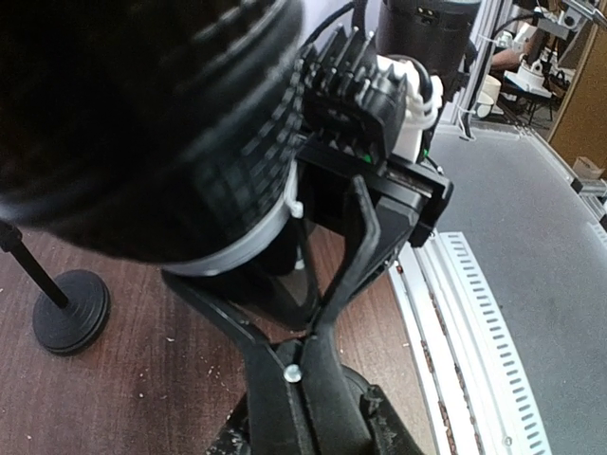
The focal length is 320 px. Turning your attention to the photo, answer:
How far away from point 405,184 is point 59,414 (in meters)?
0.38

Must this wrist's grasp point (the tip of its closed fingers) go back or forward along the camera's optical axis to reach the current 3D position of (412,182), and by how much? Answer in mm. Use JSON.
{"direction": "forward", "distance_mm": 64}

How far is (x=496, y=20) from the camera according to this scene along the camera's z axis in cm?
45.0

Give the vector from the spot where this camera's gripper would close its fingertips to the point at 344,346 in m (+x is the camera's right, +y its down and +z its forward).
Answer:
(0.032, 0.057, 0.215)

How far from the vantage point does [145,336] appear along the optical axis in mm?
296

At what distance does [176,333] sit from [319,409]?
0.28 metres

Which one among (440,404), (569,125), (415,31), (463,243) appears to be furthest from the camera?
(569,125)

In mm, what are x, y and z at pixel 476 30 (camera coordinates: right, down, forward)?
(327, -409, 484)

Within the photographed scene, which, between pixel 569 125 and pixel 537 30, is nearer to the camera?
pixel 537 30

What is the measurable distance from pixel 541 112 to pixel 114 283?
4161mm

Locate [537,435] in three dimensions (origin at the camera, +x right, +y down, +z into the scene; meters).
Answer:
(0.237, 0.209, 0.233)

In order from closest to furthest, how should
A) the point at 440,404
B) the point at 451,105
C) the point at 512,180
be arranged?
the point at 440,404, the point at 512,180, the point at 451,105

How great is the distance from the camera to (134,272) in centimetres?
34.8

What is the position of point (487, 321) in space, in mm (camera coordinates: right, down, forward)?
(207, 99, 328)

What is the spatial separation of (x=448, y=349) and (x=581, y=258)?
32.9cm

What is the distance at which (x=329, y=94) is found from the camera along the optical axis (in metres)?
0.09

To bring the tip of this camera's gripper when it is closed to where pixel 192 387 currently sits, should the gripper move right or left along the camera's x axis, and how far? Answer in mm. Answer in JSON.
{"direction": "left", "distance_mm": 115}

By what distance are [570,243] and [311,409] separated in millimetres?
565

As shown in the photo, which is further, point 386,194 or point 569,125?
point 569,125

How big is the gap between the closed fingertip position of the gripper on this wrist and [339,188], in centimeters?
10.5

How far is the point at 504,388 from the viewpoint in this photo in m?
0.27

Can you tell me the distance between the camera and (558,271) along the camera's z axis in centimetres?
38.1

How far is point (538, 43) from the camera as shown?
801mm

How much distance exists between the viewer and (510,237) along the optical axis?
1.379ft

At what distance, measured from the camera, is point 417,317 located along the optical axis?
333mm

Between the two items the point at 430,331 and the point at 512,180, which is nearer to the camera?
the point at 430,331

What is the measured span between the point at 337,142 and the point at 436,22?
85 mm
